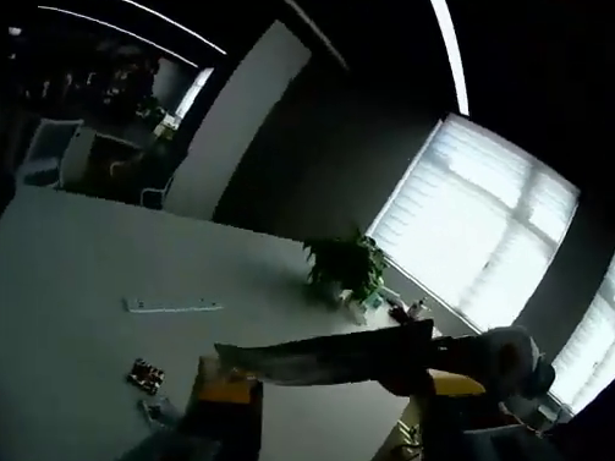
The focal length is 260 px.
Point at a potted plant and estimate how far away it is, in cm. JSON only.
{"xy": [349, 264], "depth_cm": 112.5}
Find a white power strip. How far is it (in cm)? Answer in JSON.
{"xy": [137, 306], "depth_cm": 46.5}
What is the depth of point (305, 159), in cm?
314.5
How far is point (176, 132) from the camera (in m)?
2.446
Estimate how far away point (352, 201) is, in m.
2.809
